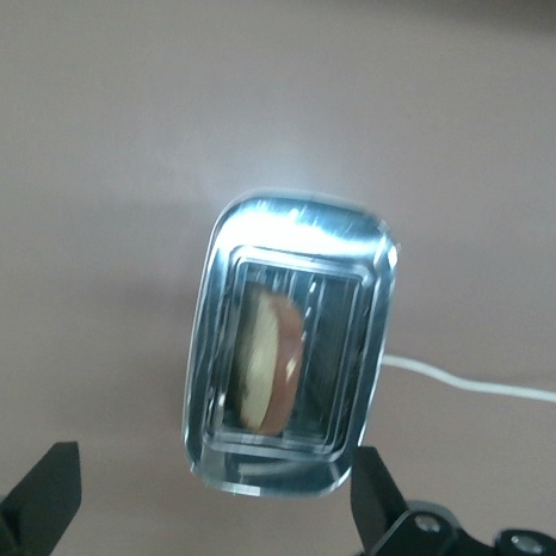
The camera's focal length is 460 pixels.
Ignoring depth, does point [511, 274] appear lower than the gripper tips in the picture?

No.

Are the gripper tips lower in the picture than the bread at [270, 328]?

Yes.

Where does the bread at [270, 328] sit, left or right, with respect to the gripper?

Right.

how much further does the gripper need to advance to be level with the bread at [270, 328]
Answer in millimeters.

About 179 mm.

